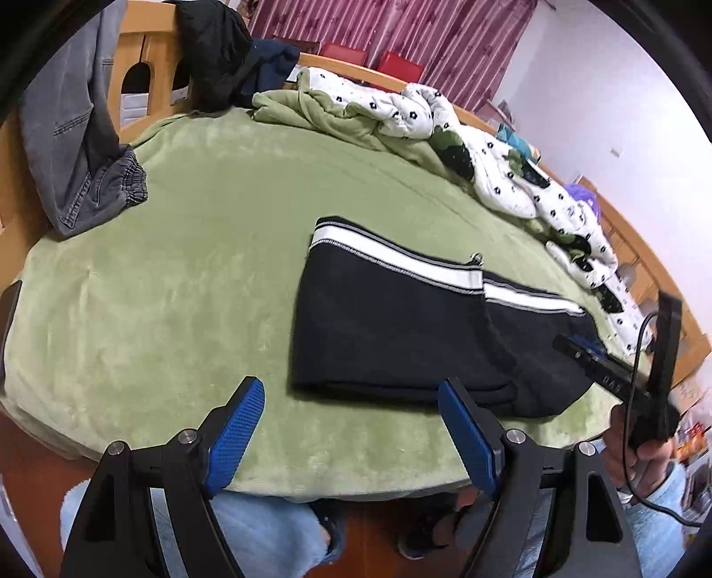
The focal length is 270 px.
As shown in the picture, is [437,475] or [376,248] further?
[376,248]

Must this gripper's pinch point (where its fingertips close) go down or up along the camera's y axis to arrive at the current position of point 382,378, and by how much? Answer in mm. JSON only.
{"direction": "down", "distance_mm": 25}

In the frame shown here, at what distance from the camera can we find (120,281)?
0.738 feet

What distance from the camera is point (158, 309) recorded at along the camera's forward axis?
0.745ft

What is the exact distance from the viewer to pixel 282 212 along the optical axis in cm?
39.4

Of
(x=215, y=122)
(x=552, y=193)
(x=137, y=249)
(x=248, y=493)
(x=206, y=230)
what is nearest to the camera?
(x=248, y=493)

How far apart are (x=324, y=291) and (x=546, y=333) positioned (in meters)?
0.42

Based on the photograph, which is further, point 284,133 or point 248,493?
point 284,133

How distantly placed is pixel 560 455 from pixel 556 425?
0.39m

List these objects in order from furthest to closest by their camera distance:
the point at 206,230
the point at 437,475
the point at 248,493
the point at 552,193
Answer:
1. the point at 552,193
2. the point at 206,230
3. the point at 437,475
4. the point at 248,493

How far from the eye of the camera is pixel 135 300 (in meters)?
0.22

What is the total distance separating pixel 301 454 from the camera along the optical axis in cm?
20.1

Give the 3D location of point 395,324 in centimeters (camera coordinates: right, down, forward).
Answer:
(4.5, 1.6, 27.7)

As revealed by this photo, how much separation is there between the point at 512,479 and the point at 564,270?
104.7 cm

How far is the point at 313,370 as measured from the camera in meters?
0.22

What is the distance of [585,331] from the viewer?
1.448 feet

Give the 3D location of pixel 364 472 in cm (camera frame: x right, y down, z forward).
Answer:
(1.1, 14.3, 21.0)

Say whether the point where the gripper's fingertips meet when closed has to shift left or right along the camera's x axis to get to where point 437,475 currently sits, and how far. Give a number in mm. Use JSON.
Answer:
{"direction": "right", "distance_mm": 87}

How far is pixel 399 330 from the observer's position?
0.27 m

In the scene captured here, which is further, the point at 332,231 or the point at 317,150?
the point at 317,150

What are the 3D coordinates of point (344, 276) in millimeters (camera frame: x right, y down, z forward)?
(-8, -37, 307)

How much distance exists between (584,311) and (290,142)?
33.39 inches

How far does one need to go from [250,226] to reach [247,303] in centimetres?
13.9

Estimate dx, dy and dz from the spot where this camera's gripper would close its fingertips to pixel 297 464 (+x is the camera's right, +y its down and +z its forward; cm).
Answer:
(-4.4, 9.1, 6.4)

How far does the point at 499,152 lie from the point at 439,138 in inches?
10.15

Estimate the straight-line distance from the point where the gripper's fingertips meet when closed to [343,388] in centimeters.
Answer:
9.4

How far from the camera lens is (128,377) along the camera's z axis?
175 mm
